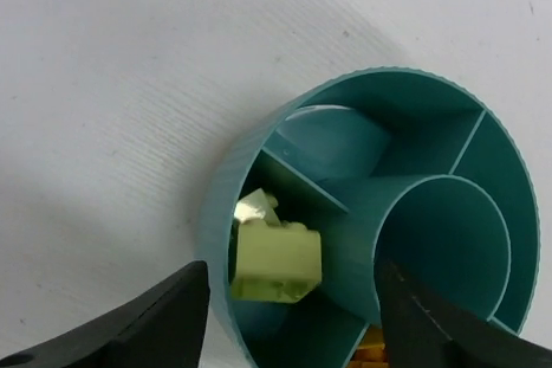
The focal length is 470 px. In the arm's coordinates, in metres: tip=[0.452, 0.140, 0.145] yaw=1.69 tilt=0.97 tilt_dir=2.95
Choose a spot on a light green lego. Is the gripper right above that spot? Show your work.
Light green lego: pixel (277, 256)
Spot straight below the gripper: (261, 261)
Offset right in the image ≈ 0.006 m
Offset up in the image ≈ 0.002 m
Image right, in the arm's axes = (cos(yaw), sin(yaw)) = (cos(1.69), sin(1.69)) = (-0.119, 0.993)
Image up, in the arm's axes = (-sin(yaw), cos(yaw)) = (-0.993, -0.119)
Move = offset right · image right + offset up · image up = 0.006 · (-0.119, 0.993) + 0.002 · (-0.993, -0.119) = (-0.003, 0.006) m
New position = tip + move = (0.452, 0.140) + (-0.003, 0.006) = (0.449, 0.146) m
Length of the move = √((-0.003)² + 0.006²) = 0.007 m
Lined up (within 0.02 m)? 0.007 < 0.02, so yes
